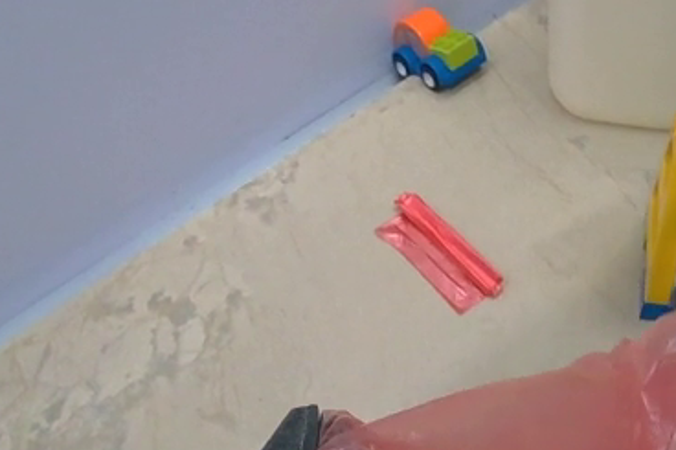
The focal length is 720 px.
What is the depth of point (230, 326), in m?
0.587
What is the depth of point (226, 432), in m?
0.536
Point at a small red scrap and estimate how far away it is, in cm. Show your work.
Location: (454, 269)
Edge pixels: (421, 274), (458, 236)
Size in pixels = sqrt((458 - 421)**2 + (274 - 236)**2) = 53 px
Actual size ~ 4.3 cm
Depth = focal length * actual size / size in pixels = 720 * 4.3 / 53 = 58.4 cm
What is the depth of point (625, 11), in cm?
52.6
